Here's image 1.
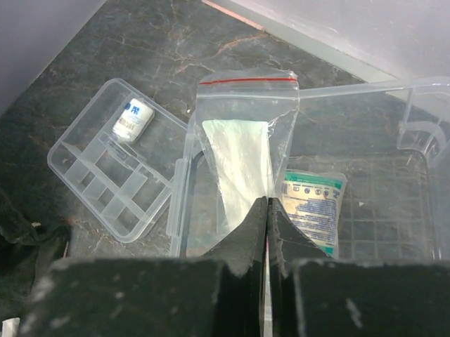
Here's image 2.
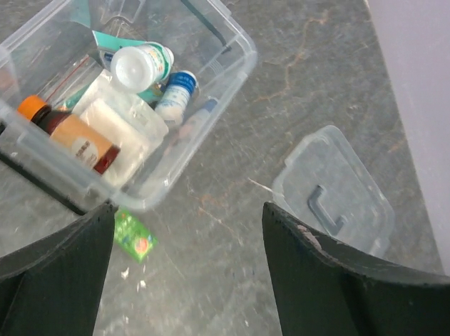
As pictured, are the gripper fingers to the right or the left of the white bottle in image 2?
right
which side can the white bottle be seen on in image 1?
left
